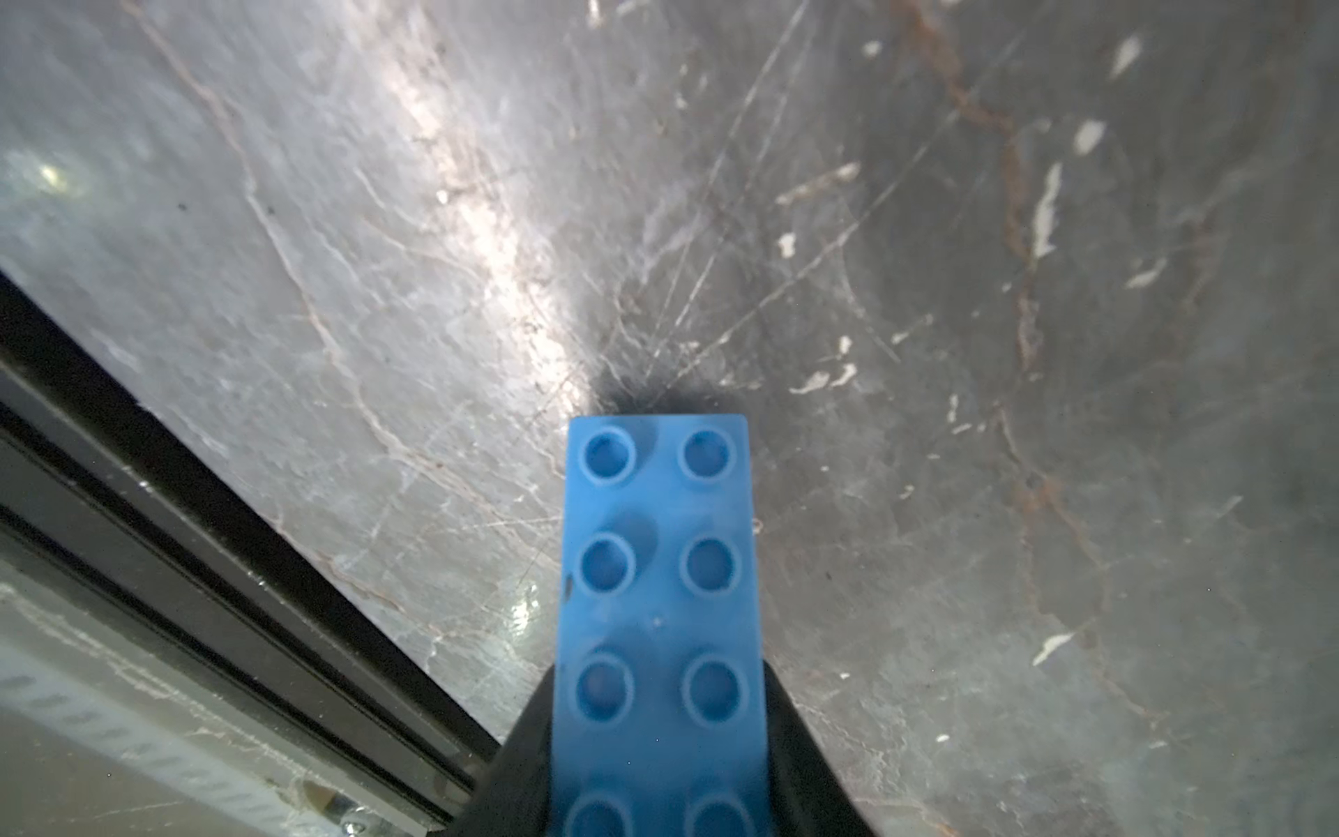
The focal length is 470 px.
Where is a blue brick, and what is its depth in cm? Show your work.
Location: (657, 687)
Edges: (558, 626), (759, 626)
Apparent span = 759 - 558 = 201 px
Real span: about 3.1 cm
Depth = focal length * real span / apparent span = 470 * 3.1 / 201 = 7.2 cm
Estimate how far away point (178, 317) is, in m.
0.09
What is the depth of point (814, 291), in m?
0.08
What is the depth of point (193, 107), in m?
0.07
